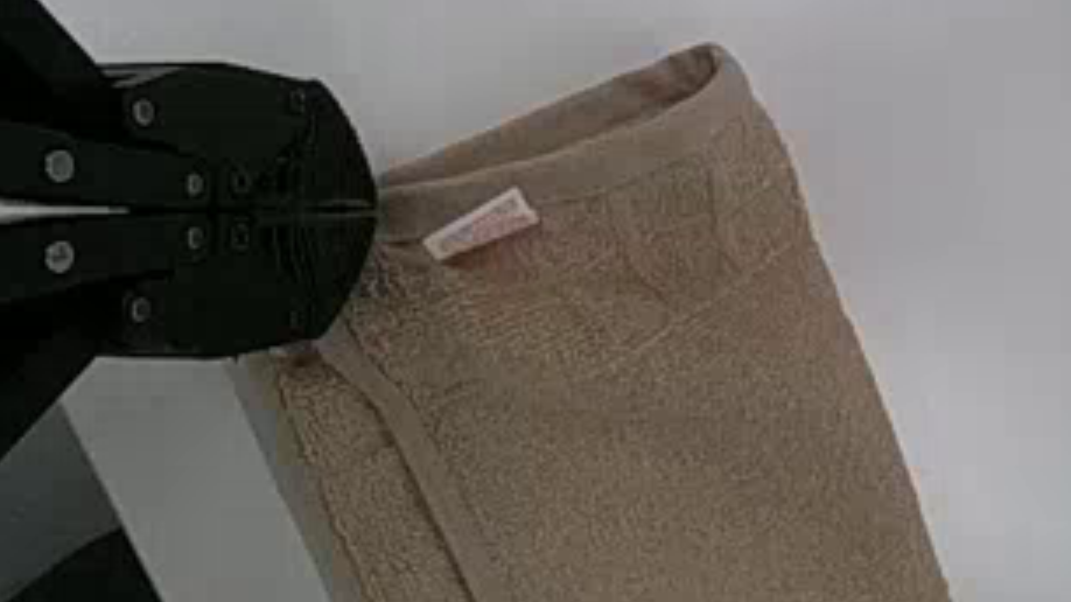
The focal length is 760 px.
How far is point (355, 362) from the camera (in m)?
0.206
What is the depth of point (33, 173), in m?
0.103
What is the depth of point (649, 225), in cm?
21.3
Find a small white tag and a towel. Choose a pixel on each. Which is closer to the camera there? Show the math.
Small white tag: at (481, 225), depth ~ 20.0 cm
Towel: at (638, 386), depth ~ 23.2 cm
Depths: 20.0 < 23.2
Closer: small white tag
